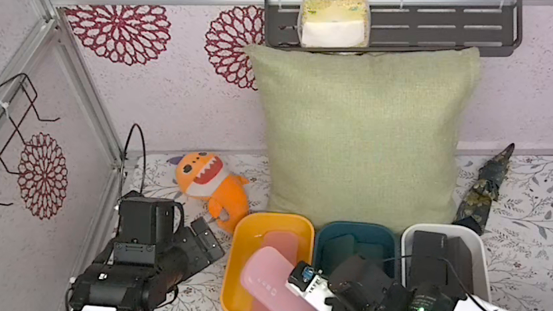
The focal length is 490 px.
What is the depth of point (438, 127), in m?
0.90
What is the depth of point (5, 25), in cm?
86.0
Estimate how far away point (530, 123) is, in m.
1.23
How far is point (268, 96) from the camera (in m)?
0.93
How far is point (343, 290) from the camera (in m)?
0.60
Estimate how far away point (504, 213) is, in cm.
112.5
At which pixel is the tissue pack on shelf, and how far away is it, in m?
(326, 20), 0.921 m
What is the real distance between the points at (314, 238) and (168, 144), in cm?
50.3
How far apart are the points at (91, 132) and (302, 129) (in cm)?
58.1
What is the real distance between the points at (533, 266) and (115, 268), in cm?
82.6
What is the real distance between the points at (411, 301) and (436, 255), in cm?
42.2
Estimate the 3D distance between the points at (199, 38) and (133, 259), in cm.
61.9
